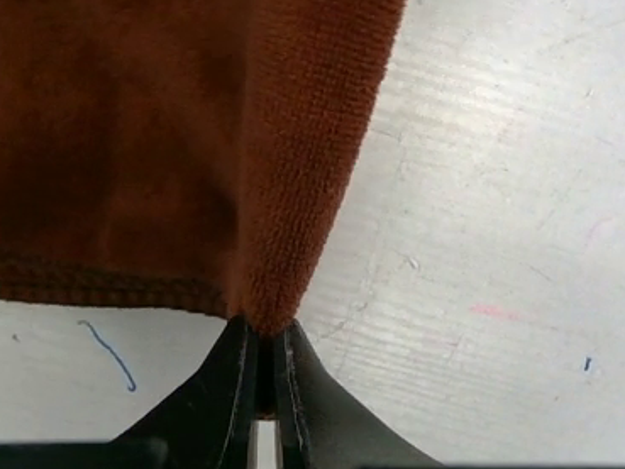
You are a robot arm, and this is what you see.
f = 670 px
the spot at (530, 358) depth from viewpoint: 195 millimeters
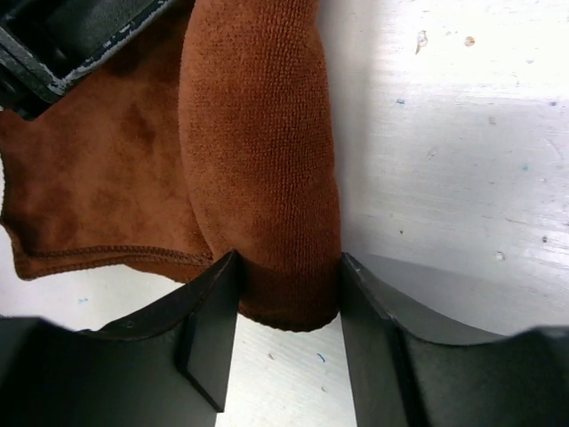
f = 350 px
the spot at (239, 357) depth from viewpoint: 203 millimeters
